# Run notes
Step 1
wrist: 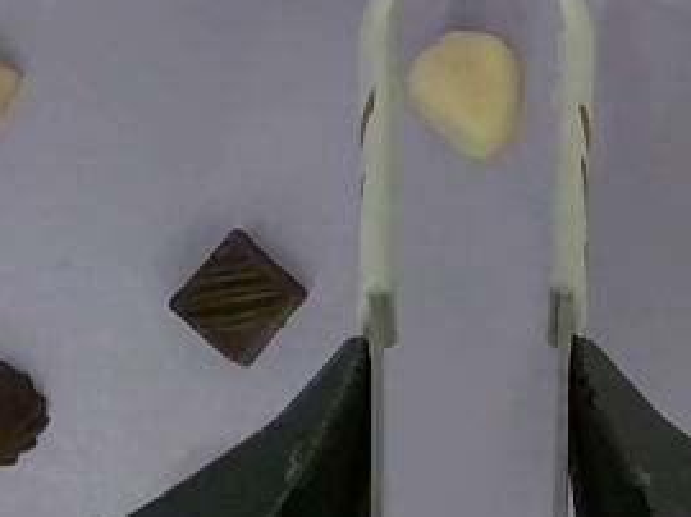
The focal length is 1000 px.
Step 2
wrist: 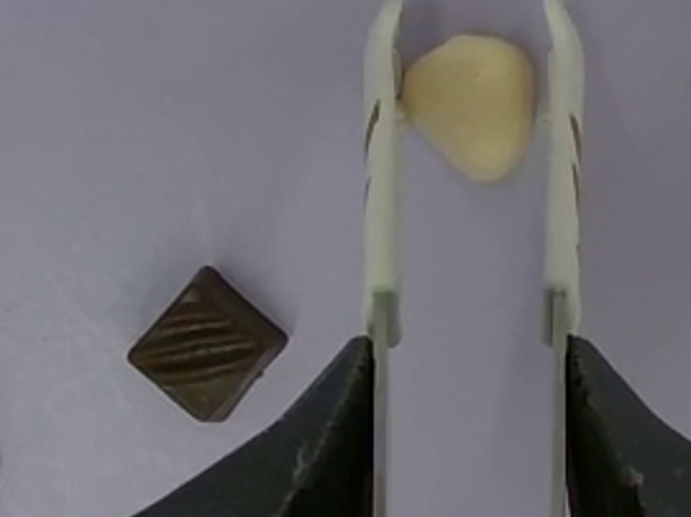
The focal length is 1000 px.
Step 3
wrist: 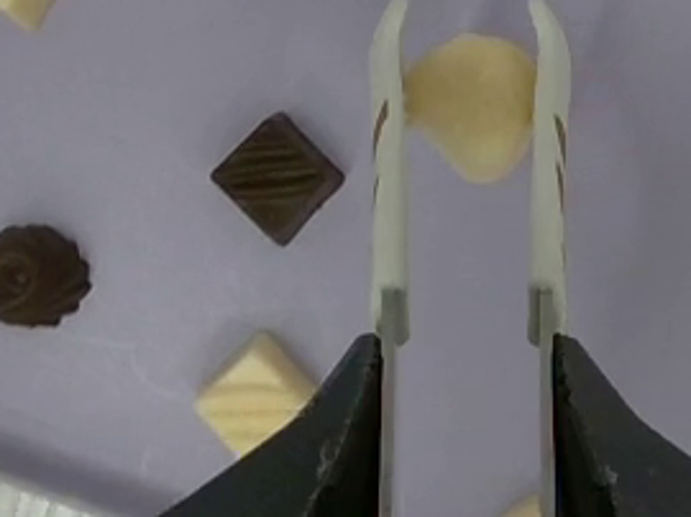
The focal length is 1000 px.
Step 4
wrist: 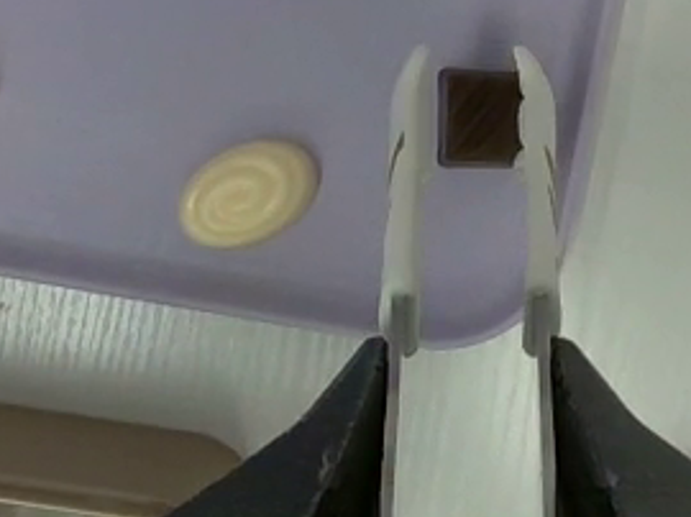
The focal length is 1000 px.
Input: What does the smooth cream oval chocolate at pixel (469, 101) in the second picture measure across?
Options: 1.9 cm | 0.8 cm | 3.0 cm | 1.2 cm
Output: 3.0 cm
